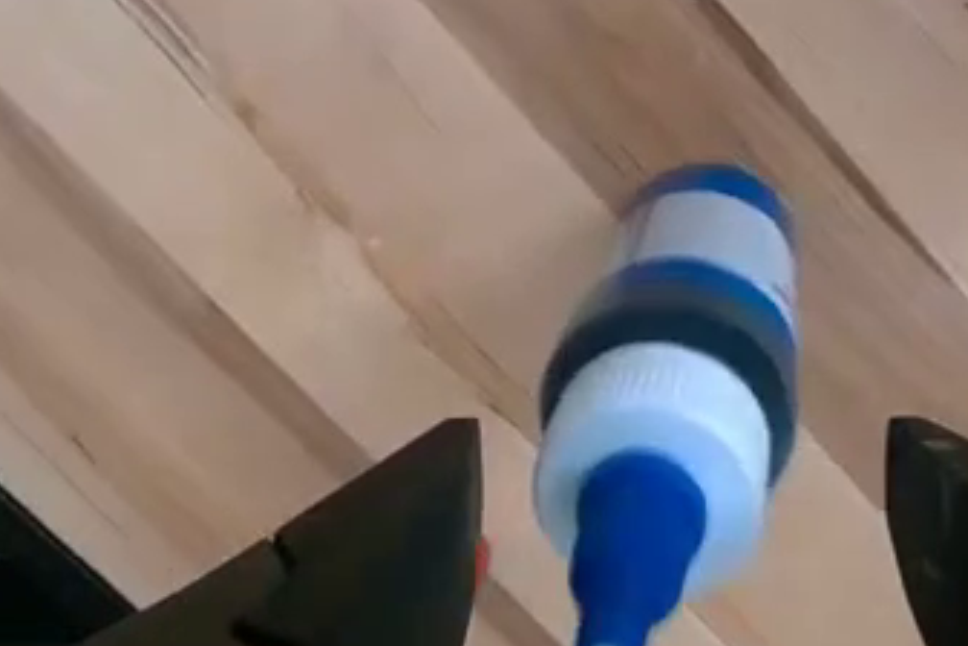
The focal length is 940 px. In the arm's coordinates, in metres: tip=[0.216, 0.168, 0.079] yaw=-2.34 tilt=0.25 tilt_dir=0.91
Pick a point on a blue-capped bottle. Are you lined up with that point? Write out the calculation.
Blue-capped bottle: pixel (669, 373)
Going straight down, the gripper lands at: (692, 453)
Gap right in the picture ≈ -0.004 m
Gap up in the picture ≈ 0.007 m
Picture right, in the arm's axes = (cos(yaw), sin(yaw)) = (cos(-2.34), sin(-2.34)) = (-0.696, -0.718)
Picture up, in the arm's axes = (-sin(yaw), cos(yaw)) = (0.718, -0.696)
Move = gap right · picture right + gap up · picture up = -0.004 · (-0.696, -0.718) + 0.007 · (0.718, -0.696) = (0.008, -0.002) m
Goal = tip + move = (0.216, 0.168) + (0.008, -0.002) = (0.224, 0.166) m
Distance to move = √(0.008² + (-0.002)²) = 0.008 m
Lined up (within 0.02 m)? 0.008 < 0.02, so yes
